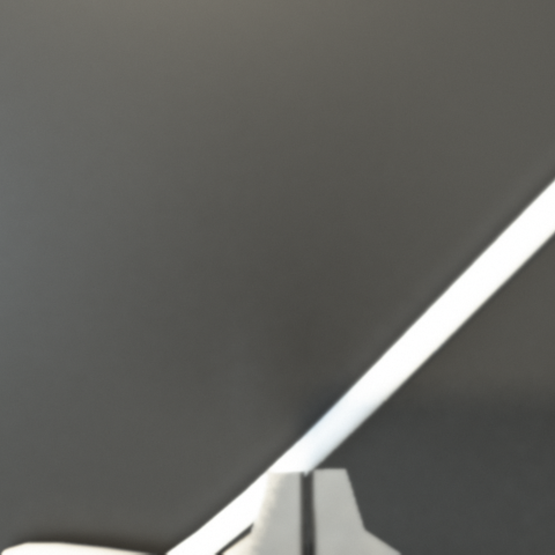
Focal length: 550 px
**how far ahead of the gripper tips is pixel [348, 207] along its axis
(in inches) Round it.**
1 in

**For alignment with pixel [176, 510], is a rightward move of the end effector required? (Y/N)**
N

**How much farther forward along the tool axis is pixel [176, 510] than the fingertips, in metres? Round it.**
0.02 m

